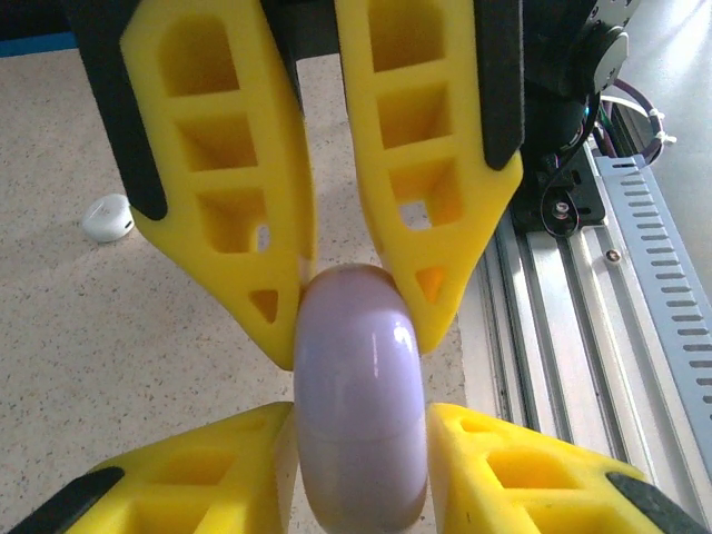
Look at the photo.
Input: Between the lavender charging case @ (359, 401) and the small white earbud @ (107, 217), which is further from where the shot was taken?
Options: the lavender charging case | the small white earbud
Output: the small white earbud
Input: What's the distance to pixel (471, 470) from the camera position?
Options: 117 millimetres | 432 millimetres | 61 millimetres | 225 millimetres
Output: 61 millimetres
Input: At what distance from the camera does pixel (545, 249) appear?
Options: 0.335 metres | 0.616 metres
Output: 0.335 metres
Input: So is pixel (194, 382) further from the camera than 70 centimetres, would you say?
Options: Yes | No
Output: No
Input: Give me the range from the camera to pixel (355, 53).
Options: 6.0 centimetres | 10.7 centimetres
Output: 6.0 centimetres
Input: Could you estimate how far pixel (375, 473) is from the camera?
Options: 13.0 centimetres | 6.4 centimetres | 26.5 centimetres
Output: 6.4 centimetres
